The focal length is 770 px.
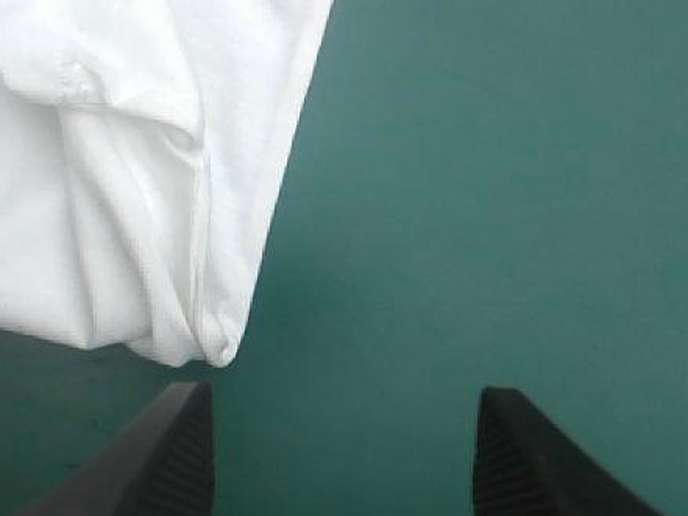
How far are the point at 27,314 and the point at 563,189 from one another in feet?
0.603

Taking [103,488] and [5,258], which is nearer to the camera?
[103,488]

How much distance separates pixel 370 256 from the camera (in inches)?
10.37

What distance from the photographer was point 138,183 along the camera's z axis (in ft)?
0.791

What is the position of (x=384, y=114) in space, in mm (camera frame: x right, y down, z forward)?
(14, -49, 262)

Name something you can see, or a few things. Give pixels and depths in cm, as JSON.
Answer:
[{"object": "teal-green cover", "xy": [588, 136], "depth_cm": 27.5}]

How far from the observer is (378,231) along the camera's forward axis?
0.263 metres

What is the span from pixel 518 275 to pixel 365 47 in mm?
95

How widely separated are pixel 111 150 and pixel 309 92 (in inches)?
2.65

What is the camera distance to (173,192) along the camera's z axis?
242 millimetres

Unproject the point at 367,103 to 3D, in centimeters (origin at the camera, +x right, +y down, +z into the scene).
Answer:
(0.8, -5.3, 26.1)

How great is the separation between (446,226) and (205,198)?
84mm

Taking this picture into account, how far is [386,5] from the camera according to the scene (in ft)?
0.855

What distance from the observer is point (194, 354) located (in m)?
0.244

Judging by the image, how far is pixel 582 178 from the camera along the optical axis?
0.275m

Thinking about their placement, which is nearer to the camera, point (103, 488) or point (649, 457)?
point (103, 488)

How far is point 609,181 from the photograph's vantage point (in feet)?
0.907
